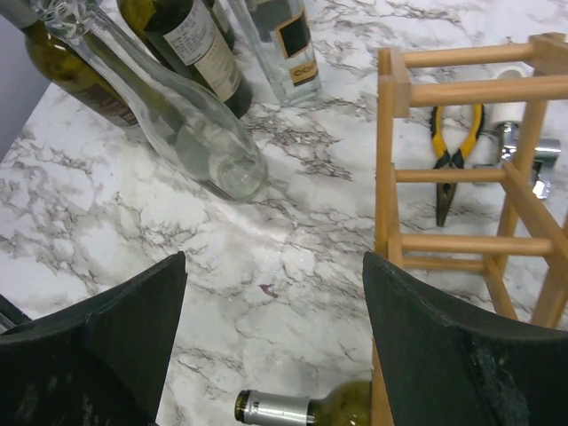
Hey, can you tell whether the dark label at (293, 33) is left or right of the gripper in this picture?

right

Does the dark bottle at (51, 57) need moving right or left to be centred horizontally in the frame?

right

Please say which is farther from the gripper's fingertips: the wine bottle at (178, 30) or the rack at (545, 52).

the wine bottle

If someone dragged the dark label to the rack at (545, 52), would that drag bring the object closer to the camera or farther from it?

closer

